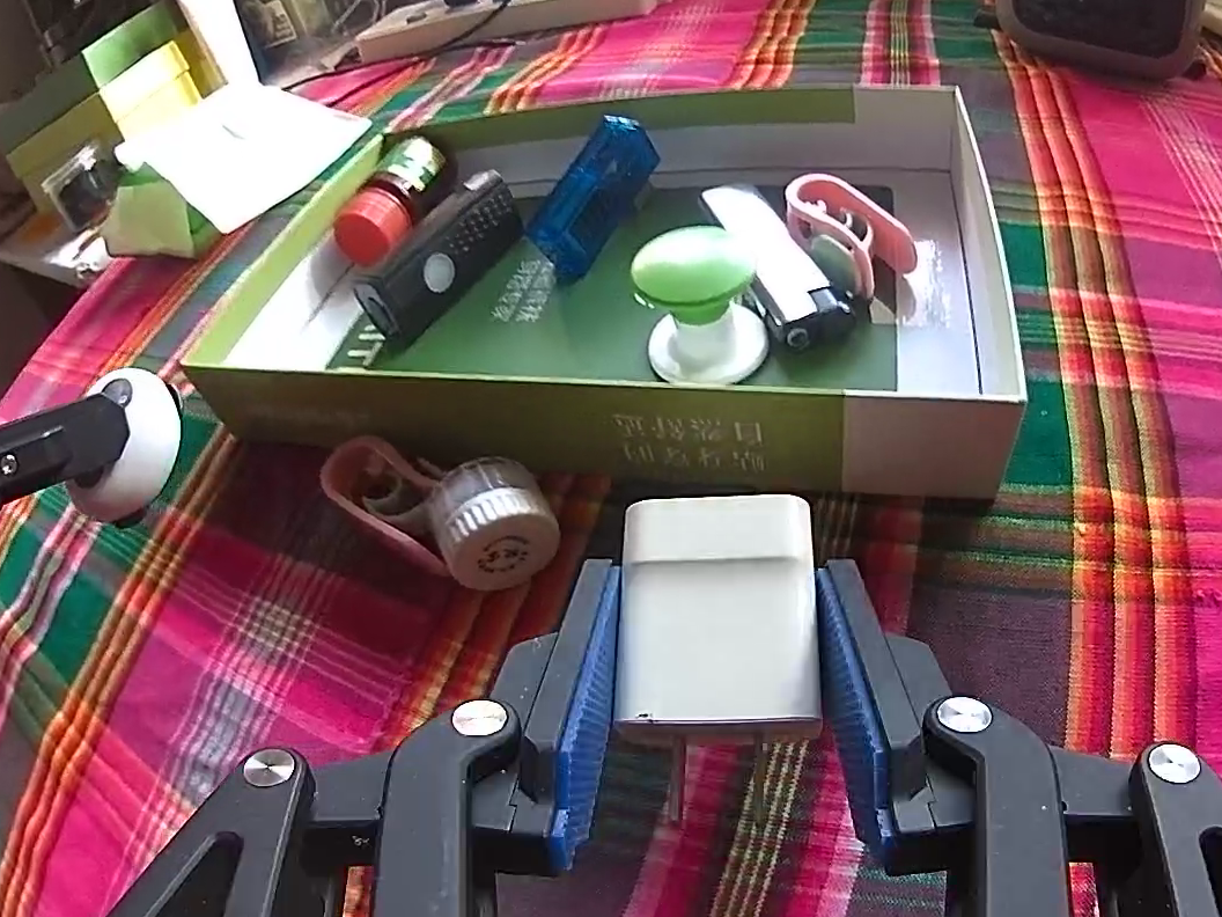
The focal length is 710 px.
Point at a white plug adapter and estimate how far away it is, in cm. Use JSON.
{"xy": [719, 620], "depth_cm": 10.9}
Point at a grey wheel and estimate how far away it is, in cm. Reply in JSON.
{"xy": [449, 516], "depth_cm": 14.8}
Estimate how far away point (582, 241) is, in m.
0.23
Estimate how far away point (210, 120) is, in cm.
33.3
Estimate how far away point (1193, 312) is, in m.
0.19
